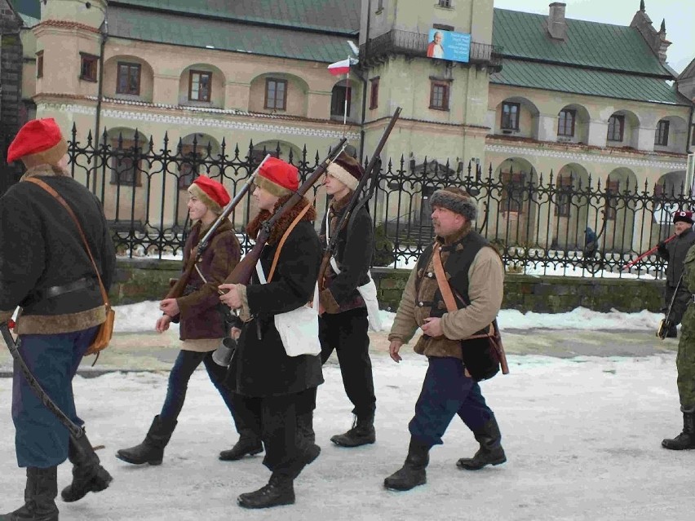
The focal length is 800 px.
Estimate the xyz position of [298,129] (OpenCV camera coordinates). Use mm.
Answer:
(-2156, -5835, 35344)

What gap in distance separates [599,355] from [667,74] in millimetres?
38693

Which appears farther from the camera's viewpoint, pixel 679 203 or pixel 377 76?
pixel 377 76

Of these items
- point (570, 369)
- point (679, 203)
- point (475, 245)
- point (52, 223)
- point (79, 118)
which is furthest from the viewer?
point (79, 118)

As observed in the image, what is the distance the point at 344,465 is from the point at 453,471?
0.70 meters

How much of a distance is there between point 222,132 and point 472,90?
11.1m

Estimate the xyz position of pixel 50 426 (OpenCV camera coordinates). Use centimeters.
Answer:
(-140, 78, 375)

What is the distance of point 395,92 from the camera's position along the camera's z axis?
111 ft

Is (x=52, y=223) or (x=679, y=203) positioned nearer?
(x=52, y=223)

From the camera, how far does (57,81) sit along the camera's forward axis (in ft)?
104

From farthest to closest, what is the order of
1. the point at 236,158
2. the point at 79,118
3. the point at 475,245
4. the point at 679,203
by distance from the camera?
1. the point at 79,118
2. the point at 679,203
3. the point at 236,158
4. the point at 475,245

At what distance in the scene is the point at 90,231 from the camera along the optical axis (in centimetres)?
392

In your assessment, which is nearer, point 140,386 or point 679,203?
point 140,386

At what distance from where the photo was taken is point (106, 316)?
4.01 metres

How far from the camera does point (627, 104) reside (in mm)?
40719

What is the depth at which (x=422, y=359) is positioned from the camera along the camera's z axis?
8805 millimetres

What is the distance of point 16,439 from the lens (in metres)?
3.78

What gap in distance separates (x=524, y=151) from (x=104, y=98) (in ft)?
64.2

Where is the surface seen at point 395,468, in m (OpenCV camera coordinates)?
(0.31, 1.33, 5.09)

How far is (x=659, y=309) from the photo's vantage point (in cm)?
1319

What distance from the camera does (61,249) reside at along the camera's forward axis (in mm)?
3729

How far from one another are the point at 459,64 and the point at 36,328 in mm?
32961

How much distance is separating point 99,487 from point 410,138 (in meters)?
30.9
